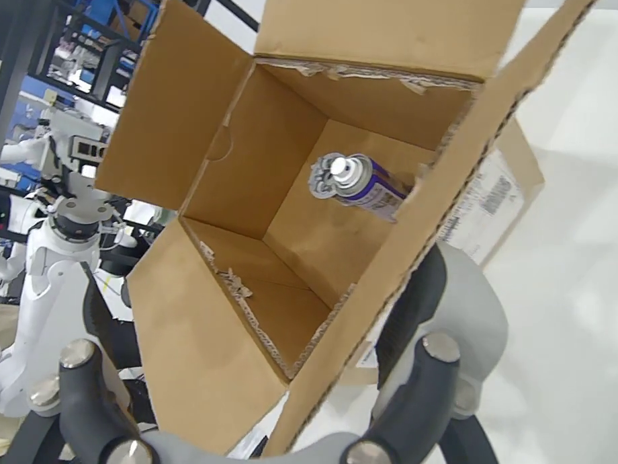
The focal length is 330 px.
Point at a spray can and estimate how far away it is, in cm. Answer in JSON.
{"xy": [363, 184], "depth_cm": 29.7}
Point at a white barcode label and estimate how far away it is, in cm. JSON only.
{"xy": [491, 204], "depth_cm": 23.4}
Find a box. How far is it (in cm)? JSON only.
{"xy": [258, 295], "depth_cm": 33.7}
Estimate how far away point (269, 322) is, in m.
0.297
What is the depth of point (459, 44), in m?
0.180
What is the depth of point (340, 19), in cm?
26.1
